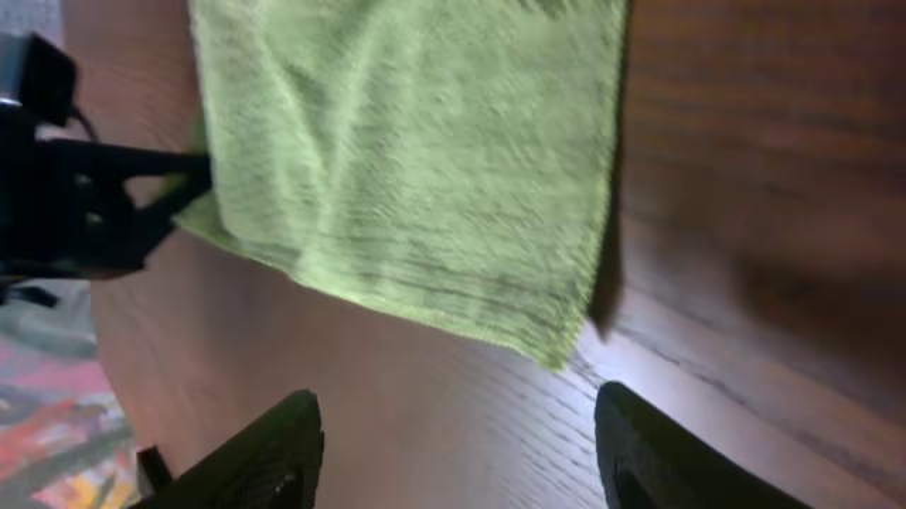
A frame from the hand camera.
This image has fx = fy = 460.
**How far are the pincers' tips from the cloth at x=411, y=142 in cm? Round it. Say it as you would aloud.**
Eleven centimetres.

